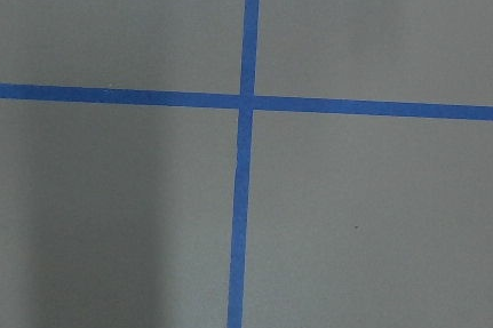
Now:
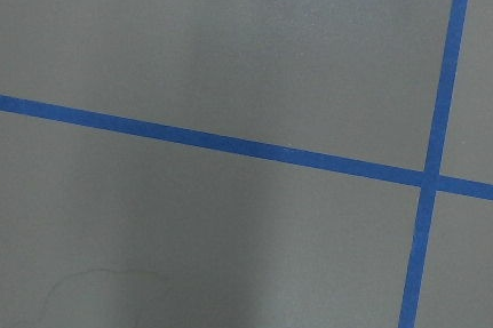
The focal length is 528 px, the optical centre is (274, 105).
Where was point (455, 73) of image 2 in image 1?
[258, 0]
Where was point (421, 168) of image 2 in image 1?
[237, 91]
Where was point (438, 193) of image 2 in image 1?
[255, 112]
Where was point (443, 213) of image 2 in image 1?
[261, 129]
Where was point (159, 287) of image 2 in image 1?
[2, 236]
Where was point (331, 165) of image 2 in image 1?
[151, 99]
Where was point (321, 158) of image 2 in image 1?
[142, 94]
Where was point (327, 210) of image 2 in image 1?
[153, 142]
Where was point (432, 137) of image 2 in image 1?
[244, 62]
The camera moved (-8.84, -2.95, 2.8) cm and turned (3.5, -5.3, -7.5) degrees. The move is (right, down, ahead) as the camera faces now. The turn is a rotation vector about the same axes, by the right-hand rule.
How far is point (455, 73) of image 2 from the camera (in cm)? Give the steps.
Same point in image 1: (258, 0)
Lens distortion: small
Corrected for the turn = (258, 0) rotated by (-3.5, 5.3, 7.5) degrees = (318, 35)
Shift in x = 318 − 455 = -137 px
Pixels from centre = 318 − 274 = 44 px
Depth = (focal length × move right − pixels from centre × move ahead) ÷ shift = (528 × (-8.84) − 44 × 2.8) ÷ (-137) = (-4667.52 − 123.2) ÷ (-137) = -4790.72 ÷ (-137) = 35.0 cm
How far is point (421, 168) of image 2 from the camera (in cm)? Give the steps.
Same point in image 1: (237, 91)
Lens distortion: small
Corrected for the turn = (237, 91) rotated by (-3.5, 5.3, 7.5) degrees = (286, 122)
Shift in x = 286 − 421 = -135 px
Pixels from centre = 286 − 274 = 12 px
Depth = (focal length × move right − pixels from centre × move ahead) ÷ shift = (528 × (-8.84) − 12 × 2.8) ÷ (-135) = (-4667.52 − 33.6) ÷ (-135) = -4701.12 ÷ (-135) = 34.8 cm
